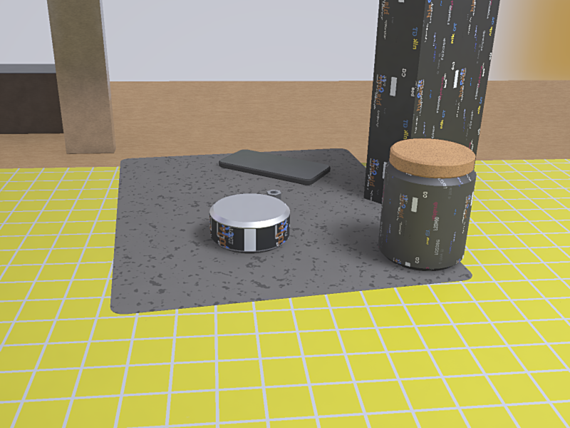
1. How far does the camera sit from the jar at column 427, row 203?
In this image, the depth of the jar at column 427, row 203 is roughly 567 mm.
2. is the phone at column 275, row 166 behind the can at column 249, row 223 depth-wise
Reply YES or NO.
YES.
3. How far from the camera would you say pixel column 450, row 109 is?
Looking through the camera, pixel column 450, row 109 is about 753 mm away.
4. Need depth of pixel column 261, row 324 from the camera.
The distance from the camera to pixel column 261, row 324 is 512 mm.
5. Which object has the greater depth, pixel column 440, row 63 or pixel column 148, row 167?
Of pixel column 440, row 63 and pixel column 148, row 167, the one sitting further away is pixel column 148, row 167.
